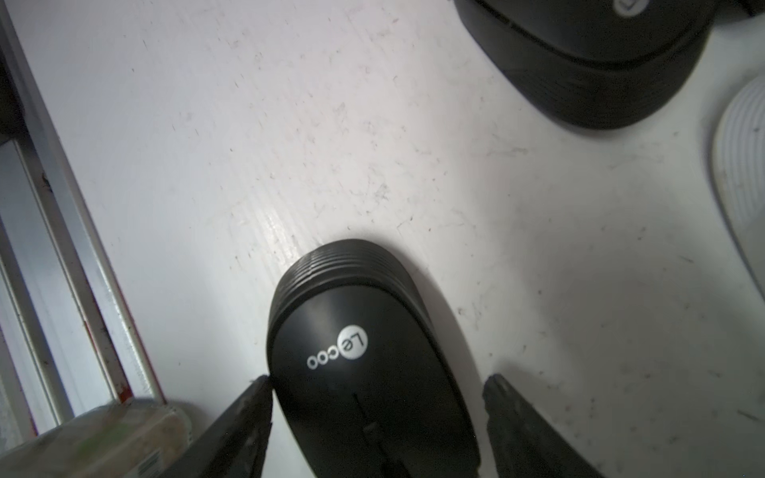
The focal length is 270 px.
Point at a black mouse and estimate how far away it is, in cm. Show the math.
Position in the image: (372, 371)
Edge pixels: (282, 409), (439, 345)
Size in pixels = √((439 - 282)² + (409 - 345)²) = 170 px
Actual size ≈ 5.4 cm
Depth = focal length · actual size / size in pixels = 270 · 5.4 / 170 = 8.6 cm
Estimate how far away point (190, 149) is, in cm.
12.7
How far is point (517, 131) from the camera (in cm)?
11.3
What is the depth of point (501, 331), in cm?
10.8
